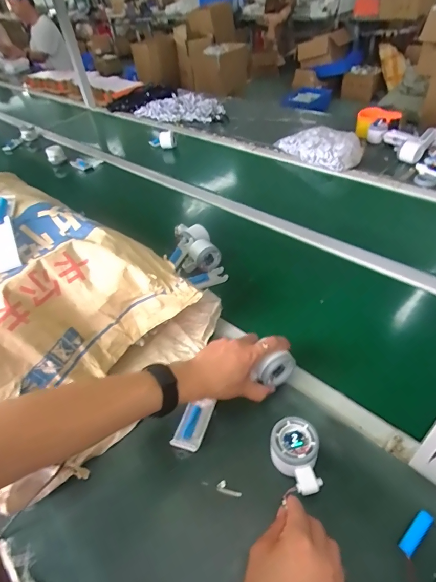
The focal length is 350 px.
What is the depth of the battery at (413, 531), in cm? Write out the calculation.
Edge pixels: (428, 513), (403, 553)
Real size ≈ 5.3 cm
Size in pixels = sqrt((428 - 403)^2 + (553 - 513)^2) = 47 px
Distance from the camera = focal length * real size / size in pixels = 350 * 5.3 / 47 = 39.5 cm
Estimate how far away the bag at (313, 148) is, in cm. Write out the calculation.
Edge pixels: (276, 141), (361, 159)
Real size ≈ 28.1 cm
Size in pixels = sqrt((361 - 276)^2 + (159 - 141)^2) = 87 px
Distance from the camera = focal length * real size / size in pixels = 350 * 28.1 / 87 = 113.0 cm
